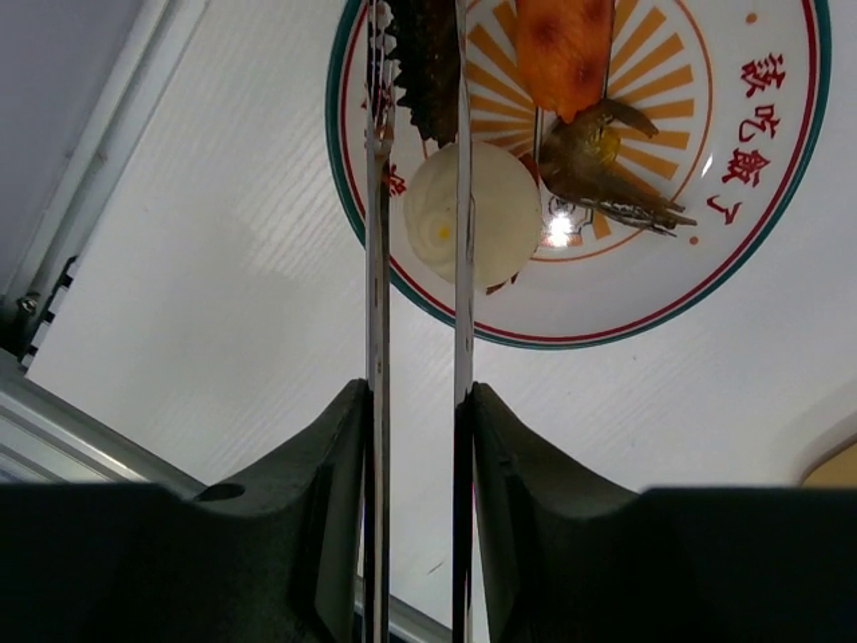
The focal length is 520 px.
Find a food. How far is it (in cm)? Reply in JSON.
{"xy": [564, 39], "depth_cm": 19.7}
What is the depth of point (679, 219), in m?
0.234
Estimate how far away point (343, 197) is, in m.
0.231
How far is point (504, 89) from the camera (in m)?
0.222
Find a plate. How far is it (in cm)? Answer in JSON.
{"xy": [730, 77], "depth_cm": 21.3}
